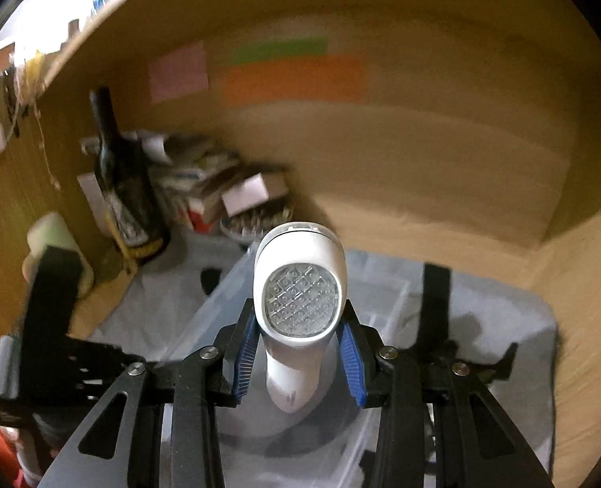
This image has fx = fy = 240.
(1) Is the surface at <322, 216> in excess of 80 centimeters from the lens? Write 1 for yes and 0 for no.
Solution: 0
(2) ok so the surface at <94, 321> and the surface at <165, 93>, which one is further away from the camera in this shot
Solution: the surface at <165, 93>
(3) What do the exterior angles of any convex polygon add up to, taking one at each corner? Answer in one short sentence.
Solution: They always add up to 360 degrees.
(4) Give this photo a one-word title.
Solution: Gripping
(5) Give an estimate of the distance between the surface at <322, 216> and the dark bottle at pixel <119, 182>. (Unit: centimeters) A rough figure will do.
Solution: approx. 30 centimeters
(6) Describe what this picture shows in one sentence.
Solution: A black gripper with blue pads holds a white device with a round, textured clear face above a translucent plastic container, with a dark bottle and assorted clutter by a curved wooden wall behind it.
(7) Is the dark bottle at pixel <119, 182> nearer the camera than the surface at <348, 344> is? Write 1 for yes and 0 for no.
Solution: 0
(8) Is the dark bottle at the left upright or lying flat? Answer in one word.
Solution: Upright
